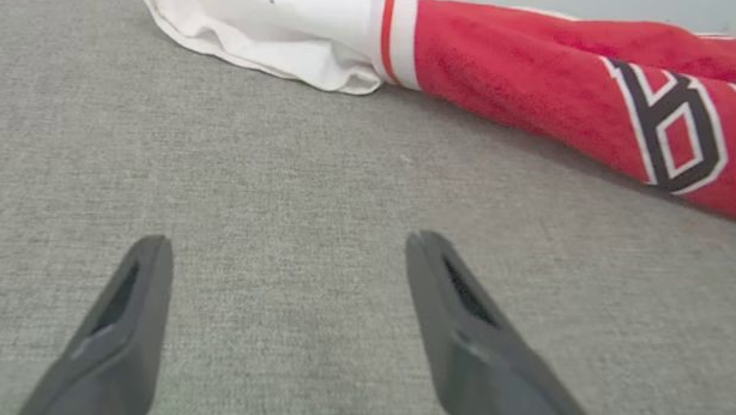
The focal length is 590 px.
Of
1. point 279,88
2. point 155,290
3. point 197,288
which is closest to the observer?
point 155,290

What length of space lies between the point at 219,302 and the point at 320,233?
0.135 ft

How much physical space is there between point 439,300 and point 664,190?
0.588 ft

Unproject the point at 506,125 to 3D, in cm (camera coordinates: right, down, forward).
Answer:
(5.7, -3.5, 25.3)

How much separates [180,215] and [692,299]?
16.7 centimetres

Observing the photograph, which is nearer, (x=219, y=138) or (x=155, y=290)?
(x=155, y=290)

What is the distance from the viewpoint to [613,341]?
186mm

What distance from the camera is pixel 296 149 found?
220 millimetres

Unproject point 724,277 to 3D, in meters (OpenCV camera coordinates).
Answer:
(0.119, 0.023, 0.216)

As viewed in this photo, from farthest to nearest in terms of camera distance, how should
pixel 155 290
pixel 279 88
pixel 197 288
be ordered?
pixel 279 88
pixel 197 288
pixel 155 290

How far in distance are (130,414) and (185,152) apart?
5.62 inches

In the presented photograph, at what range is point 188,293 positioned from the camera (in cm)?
16.6

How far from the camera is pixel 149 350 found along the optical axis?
0.083 metres

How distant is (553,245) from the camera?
0.209 m

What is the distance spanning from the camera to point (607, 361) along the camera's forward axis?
0.180 m

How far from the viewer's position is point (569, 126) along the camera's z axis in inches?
9.20

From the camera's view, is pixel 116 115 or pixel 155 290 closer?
pixel 155 290

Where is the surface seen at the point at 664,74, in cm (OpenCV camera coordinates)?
(10.6, -4.8, 22.4)

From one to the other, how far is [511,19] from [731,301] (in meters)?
0.127

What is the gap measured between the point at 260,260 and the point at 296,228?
0.060ft

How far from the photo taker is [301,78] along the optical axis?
260 millimetres

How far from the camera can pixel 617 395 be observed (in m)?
0.173
